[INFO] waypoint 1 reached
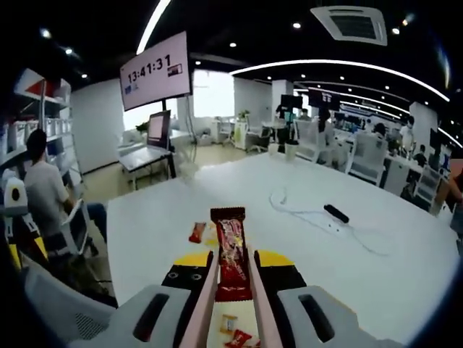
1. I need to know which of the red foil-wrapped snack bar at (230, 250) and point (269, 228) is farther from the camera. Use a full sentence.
Of the red foil-wrapped snack bar at (230, 250) and point (269, 228), the one sitting further away is point (269, 228).
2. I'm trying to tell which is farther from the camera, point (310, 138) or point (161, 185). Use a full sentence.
Of point (310, 138) and point (161, 185), the camera is farther from point (310, 138).
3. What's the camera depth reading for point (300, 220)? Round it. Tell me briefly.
Looking through the camera, point (300, 220) is about 46 cm away.
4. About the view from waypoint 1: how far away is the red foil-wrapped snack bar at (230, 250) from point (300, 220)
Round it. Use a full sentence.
The Euclidean distance from point (300, 220) to the red foil-wrapped snack bar at (230, 250) measures 40 cm.
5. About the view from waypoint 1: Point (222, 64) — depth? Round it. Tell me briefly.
Point (222, 64) has a depth from the camera of 426 cm.
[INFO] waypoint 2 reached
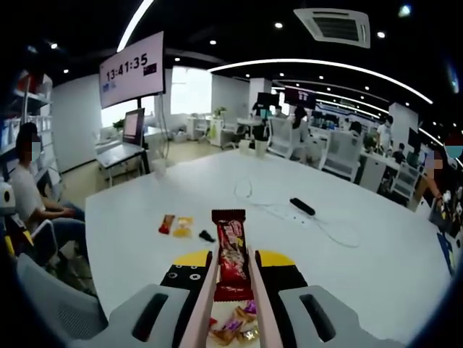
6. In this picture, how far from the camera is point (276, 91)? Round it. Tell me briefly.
The depth of point (276, 91) is 577 cm.
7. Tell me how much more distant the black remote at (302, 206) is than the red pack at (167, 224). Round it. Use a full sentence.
Seen from the camera, the black remote at (302, 206) lies further off than the red pack at (167, 224) by about 11 cm.
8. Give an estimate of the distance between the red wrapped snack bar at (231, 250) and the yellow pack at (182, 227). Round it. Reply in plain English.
Straight-line distance, the red wrapped snack bar at (231, 250) to the yellow pack at (182, 227): 32 cm.
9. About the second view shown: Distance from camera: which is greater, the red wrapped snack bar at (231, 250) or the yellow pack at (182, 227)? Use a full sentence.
Between the red wrapped snack bar at (231, 250) and the yellow pack at (182, 227), the greater distance from the camera belongs to the yellow pack.
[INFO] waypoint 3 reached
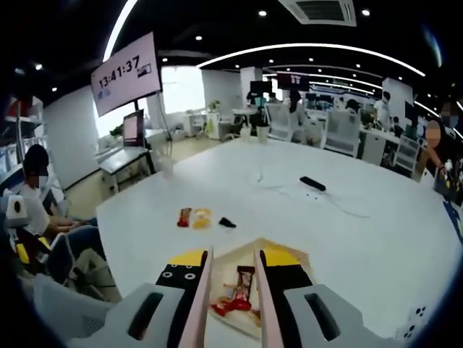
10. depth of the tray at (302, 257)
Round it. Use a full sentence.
The distance between the lens and the tray at (302, 257) is 27 cm.
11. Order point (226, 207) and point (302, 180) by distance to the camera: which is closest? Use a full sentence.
Point (226, 207) and point (302, 180) differ in depth, and the closer of them is point (226, 207).
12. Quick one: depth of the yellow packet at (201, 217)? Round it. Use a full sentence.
In camera coordinates, the yellow packet at (201, 217) has a depth of 42 cm.
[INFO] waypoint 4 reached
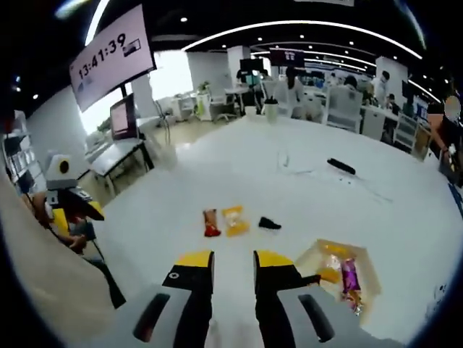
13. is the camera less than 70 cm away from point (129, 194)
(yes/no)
Yes.
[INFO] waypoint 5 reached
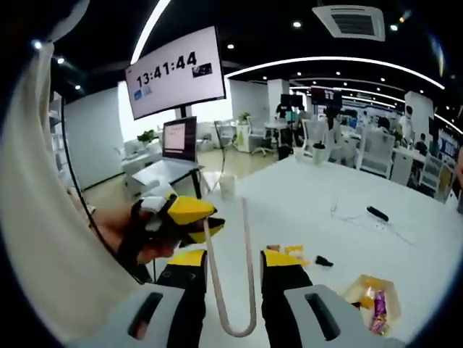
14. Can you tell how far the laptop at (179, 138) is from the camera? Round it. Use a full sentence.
The z-distance from the camera to the laptop at (179, 138) is 77 cm.
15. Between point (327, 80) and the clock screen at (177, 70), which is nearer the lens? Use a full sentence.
Between the clock screen at (177, 70) and point (327, 80), the one closer to the camera is the clock screen at (177, 70).
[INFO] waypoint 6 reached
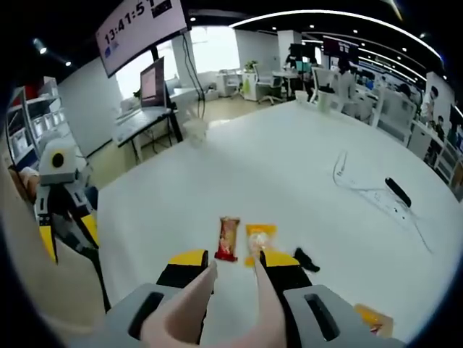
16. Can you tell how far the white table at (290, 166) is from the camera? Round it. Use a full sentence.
Relative to the camera, the white table at (290, 166) sits at a depth of 37 cm.
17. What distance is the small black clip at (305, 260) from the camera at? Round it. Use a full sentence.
The distance between the lens and the small black clip at (305, 260) is 20 cm.
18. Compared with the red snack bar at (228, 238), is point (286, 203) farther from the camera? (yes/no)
Yes.
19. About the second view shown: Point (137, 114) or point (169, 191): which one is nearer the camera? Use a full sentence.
Out of point (137, 114) and point (169, 191), closest to the camera is point (169, 191).
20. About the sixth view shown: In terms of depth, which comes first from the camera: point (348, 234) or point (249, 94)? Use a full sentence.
When point (348, 234) and point (249, 94) are compared by distance to the camera, the closer is point (348, 234).
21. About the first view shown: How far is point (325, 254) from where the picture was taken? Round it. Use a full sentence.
The estimated depth of point (325, 254) from the camera is 32 cm.
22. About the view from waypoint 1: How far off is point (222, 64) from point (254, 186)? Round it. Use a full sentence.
A straight line from point (254, 186) to point (222, 64) would be 546 cm long.
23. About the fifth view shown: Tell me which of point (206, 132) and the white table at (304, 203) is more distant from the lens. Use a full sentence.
As for point (206, 132) and the white table at (304, 203), the farther away is point (206, 132).
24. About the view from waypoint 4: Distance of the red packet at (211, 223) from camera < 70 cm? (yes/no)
Yes.
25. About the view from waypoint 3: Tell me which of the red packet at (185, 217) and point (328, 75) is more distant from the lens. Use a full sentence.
Comparing point (328, 75) and the red packet at (185, 217), the more distant object is point (328, 75).
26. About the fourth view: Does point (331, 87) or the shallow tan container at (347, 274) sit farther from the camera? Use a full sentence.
Of point (331, 87) and the shallow tan container at (347, 274), the camera is farther from point (331, 87).
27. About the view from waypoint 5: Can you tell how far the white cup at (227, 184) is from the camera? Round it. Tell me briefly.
The depth of the white cup at (227, 184) is 63 cm.
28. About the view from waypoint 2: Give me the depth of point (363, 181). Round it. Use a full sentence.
The estimated depth of point (363, 181) from the camera is 190 cm.
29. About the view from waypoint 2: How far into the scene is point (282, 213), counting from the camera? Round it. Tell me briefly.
From the lens, point (282, 213) is about 50 cm away.
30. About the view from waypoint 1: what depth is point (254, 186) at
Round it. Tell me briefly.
Point (254, 186) is at a depth of 67 cm.
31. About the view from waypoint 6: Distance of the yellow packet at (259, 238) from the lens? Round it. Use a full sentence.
Along the camera's viewing axis, the yellow packet at (259, 238) is 23 cm out.
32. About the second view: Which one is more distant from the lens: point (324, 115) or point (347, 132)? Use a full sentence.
Of point (324, 115) and point (347, 132), the one farther from the camera is point (324, 115).
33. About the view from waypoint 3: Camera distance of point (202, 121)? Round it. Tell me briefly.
In camera coordinates, point (202, 121) has a depth of 426 cm.
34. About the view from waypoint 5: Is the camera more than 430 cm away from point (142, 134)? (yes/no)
No.
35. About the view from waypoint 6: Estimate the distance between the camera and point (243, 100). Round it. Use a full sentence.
From where the picture was taken, point (243, 100) is about 369 cm away.
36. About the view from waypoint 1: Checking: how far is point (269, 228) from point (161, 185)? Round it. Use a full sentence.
The segment joining point (269, 228) and point (161, 185) has a length of 53 cm.
